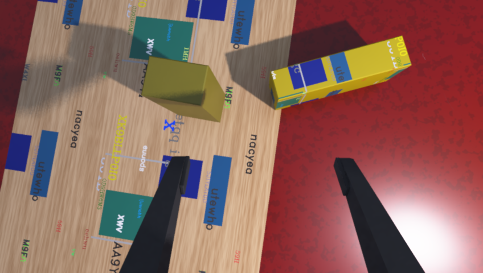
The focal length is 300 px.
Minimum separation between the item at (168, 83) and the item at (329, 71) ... 0.042m
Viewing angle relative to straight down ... 6 degrees
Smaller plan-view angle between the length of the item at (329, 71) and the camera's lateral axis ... 14 degrees
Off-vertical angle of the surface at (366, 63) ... 90 degrees
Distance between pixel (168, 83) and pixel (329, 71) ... 0.124m
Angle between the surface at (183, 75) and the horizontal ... 0 degrees
